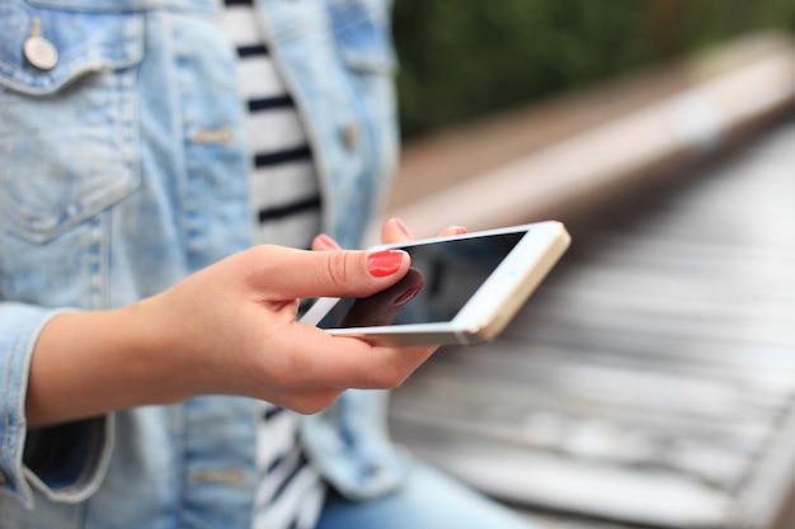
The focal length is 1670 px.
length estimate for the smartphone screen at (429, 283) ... 9.1 centimeters
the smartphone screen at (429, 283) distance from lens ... 68.0 centimeters
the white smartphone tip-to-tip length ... 11.0 centimeters
